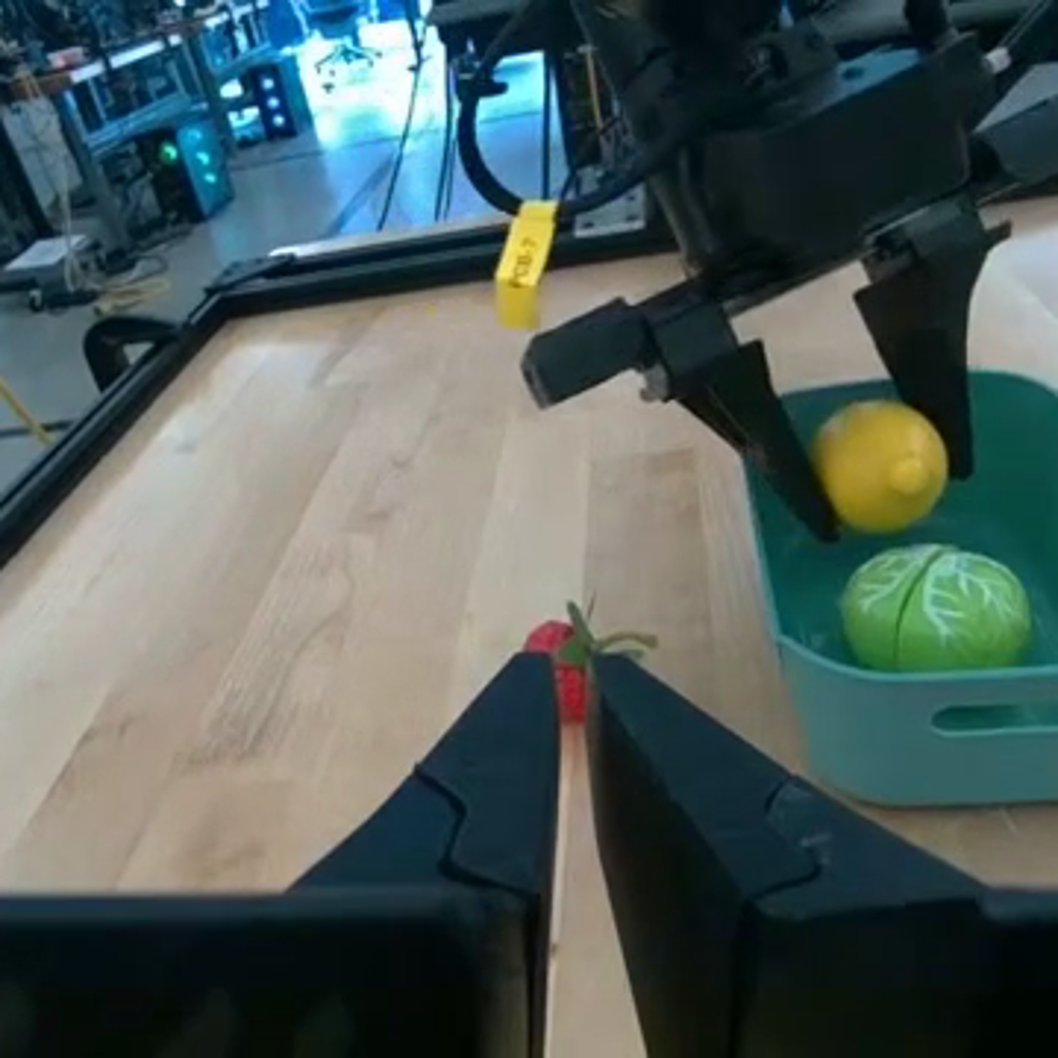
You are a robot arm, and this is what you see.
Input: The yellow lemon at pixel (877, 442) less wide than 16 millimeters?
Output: No
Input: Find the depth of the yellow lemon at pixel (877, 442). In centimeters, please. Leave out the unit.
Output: 28.9
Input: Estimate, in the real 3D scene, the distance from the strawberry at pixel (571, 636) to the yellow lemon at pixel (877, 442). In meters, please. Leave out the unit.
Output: 0.111
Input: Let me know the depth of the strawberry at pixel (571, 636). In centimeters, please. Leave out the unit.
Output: 30.5
